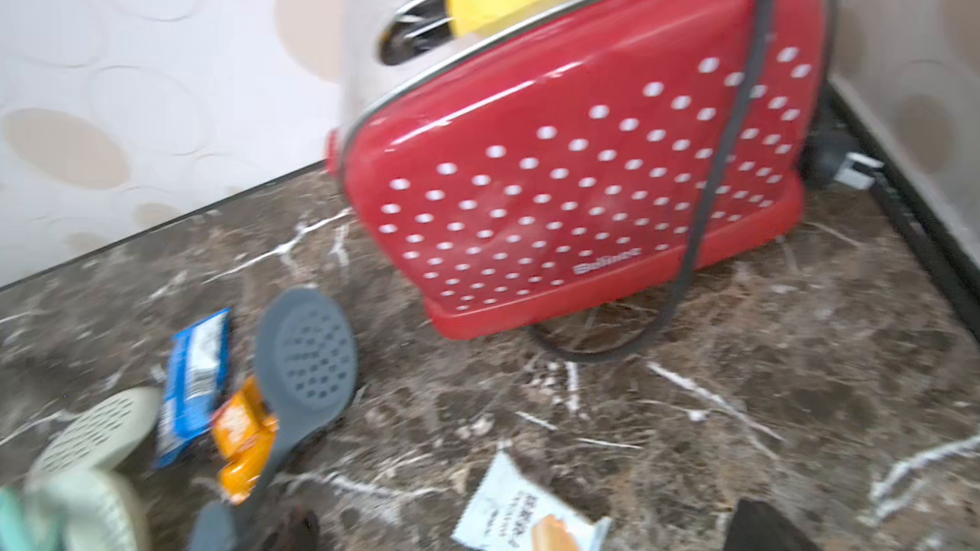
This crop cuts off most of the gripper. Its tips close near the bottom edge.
1. Along the approach axis only, how far from the fingertips to the blue packet seen at x=202, y=342? Roughly is fine.
Approximately 27 cm
2. Along the approach axis only, how far from the fingertips to the white snack packet seen at x=519, y=525? Roughly is fine.
Approximately 11 cm
3. I need to center on the blue packet seen at x=202, y=342. Shift left or right?
Left
